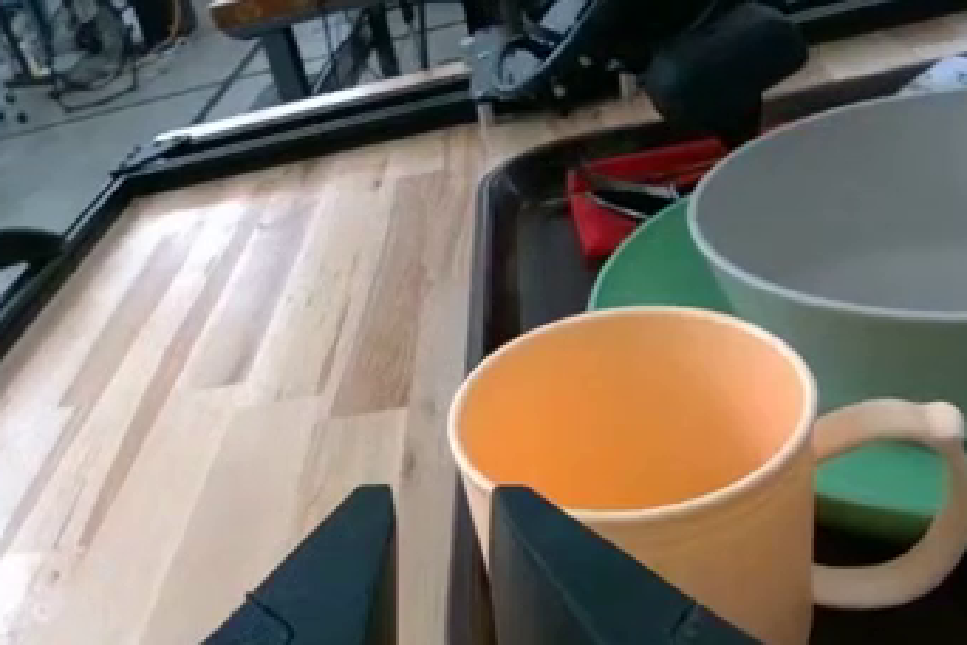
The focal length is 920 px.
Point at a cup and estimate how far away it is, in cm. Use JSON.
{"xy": [637, 411], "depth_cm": 25.3}
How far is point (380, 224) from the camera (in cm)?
58.9
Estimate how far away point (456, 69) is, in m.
0.787
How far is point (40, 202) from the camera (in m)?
3.702
